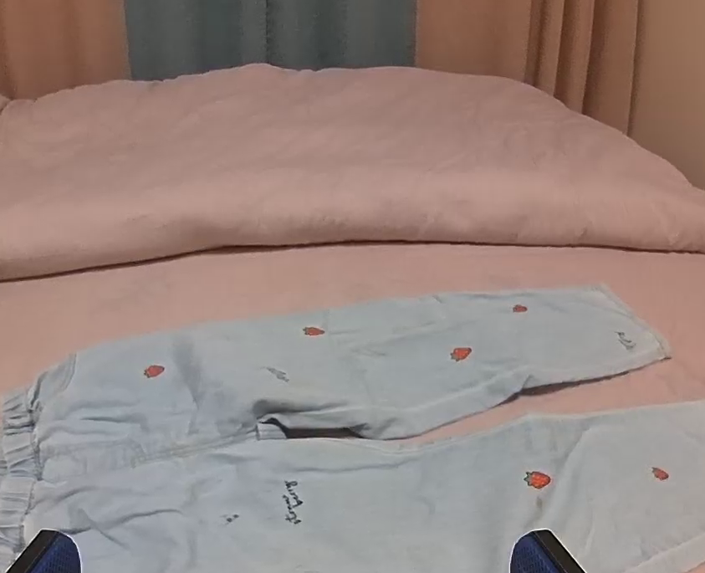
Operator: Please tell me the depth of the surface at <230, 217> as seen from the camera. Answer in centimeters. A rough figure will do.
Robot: 60 centimeters
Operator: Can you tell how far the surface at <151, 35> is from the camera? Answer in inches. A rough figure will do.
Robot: 45 inches
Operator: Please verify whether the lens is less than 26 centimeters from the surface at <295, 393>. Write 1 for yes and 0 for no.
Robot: 0
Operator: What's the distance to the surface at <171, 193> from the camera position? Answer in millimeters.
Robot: 600 millimeters
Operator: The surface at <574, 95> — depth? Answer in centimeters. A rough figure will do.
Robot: 136 centimeters
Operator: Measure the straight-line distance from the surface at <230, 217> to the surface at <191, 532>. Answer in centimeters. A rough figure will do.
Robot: 39 centimeters
